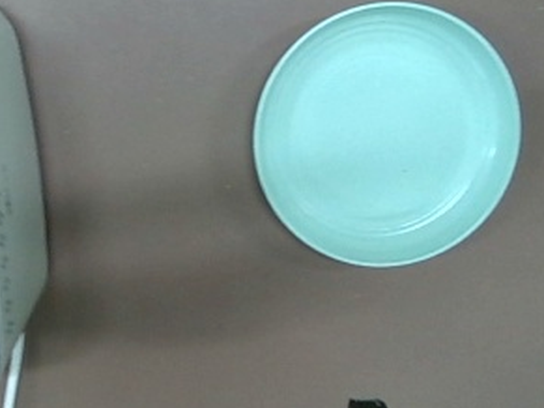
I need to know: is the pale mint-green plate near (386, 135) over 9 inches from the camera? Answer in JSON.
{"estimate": true}
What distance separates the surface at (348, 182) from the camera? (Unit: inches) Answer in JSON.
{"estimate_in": 22.5}
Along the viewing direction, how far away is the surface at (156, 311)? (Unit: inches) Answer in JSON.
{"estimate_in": 22.9}
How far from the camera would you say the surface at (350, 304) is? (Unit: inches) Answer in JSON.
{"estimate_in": 23.7}
